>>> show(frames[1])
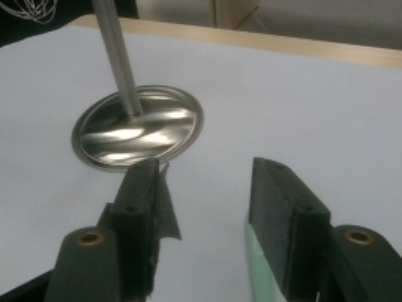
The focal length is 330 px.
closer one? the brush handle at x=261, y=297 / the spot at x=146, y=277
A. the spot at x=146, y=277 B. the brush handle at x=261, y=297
A.
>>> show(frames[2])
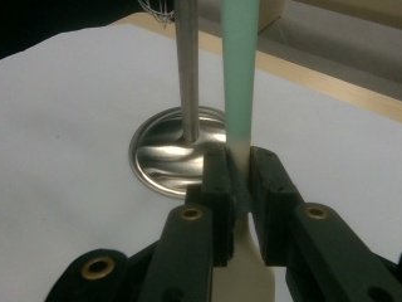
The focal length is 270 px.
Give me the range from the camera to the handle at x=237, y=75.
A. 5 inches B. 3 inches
B.
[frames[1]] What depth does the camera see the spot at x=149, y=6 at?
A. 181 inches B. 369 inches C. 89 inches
C.
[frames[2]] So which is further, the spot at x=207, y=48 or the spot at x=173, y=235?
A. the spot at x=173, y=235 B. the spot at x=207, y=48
B.
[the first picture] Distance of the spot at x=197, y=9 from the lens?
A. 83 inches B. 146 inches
A.
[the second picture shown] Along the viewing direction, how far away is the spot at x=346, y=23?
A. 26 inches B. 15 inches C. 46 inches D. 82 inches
D.
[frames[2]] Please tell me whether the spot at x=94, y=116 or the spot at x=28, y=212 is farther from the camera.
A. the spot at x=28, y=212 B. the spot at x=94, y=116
B.
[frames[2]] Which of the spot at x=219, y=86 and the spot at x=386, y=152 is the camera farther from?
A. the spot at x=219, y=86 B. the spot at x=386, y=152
A.
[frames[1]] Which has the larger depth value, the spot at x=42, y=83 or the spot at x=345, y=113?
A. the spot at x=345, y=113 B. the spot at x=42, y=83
B.
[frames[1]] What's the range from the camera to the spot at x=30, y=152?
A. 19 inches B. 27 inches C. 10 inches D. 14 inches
D.
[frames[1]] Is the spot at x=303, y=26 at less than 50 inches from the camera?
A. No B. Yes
A.
